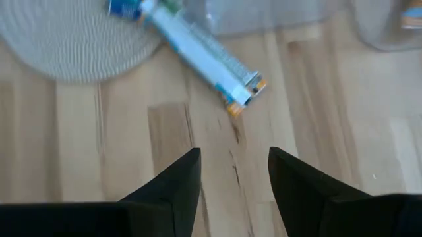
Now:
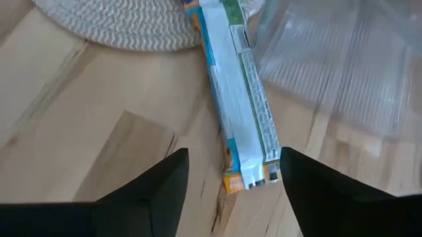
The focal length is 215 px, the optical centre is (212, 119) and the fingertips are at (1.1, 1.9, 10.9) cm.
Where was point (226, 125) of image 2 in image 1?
[209, 77]
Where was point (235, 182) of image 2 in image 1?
[235, 108]
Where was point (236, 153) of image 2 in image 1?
[224, 91]
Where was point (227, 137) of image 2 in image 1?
[214, 85]
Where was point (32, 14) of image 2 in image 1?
[60, 88]
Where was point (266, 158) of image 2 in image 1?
[244, 82]
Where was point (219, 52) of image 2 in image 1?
[177, 38]
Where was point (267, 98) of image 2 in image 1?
[225, 45]
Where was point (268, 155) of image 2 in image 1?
[244, 79]
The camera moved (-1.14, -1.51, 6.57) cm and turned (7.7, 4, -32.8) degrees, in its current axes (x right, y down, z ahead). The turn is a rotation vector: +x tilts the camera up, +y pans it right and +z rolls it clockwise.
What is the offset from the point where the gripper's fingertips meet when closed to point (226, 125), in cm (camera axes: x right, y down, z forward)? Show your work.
Match in image 1: (209, 77)
Lens distortion: small
With the camera's turn undone = (209, 77) rotated by (-7.7, -4, 32.8) degrees = (210, 106)
Disparity in y = 106 − 125 = -19 px
Pixels from centre = 106 − 119 = -13 px
Depth = (focal length × move down − pixels from centre × move ahead) / disparity = (215 × (-1.51) − (-13) × 6.57) / (-19) = (-324.65 − (-85.41)) / (-19) = -239.24 / (-19) = 12.6 cm
Right of the camera = (x − centre x) × depth / focal length = (226 − 212) × 12.6 / 215 = 0.8 cm
Down from the camera = (y − centre y) × depth / focal length = (125 − 119) × 12.6 / 215 = 0.4 cm
Offset = (right, down, depth) − fingertips = (0.8, 0.4, 12.6) − (1.1, 1.9, 10.9) = (-0.3, -1.5, 1.7) cm
Is that point where the fingertips would close? no
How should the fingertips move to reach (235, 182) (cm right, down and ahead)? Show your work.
Match in image 1: (235, 108)
Lens distortion: small
With the camera's turn undone = (235, 108) rotated by (-7.7, -4, 32.8) degrees = (215, 145)
Disparity in y = 145 − 182 = -37 px
Pixels from centre = 145 − 119 = 26 px
Depth = (focal length × move down − pixels from centre × move ahead) / disparity = (215 × (-1.51) − 26 × 6.57) / (-37) = (-324.65 − 170.82) / (-37) = -495.47 / (-37) = 13.4 cm
Right of the camera = (x − centre x) × depth / focal length = (235 − 212) × 13.4 / 215 = 1.4 cm
Down from the camera = (y − centre y) × depth / focal length = (182 − 119) × 13.4 / 215 = 3.9 cm
Offset = (right, down, depth) − fingertips = (1.4, 3.9, 13.4) − (1.1, 1.9, 10.9) = (0.3, 2.0, 2.5) cm
Is that point where the fingertips would close? no
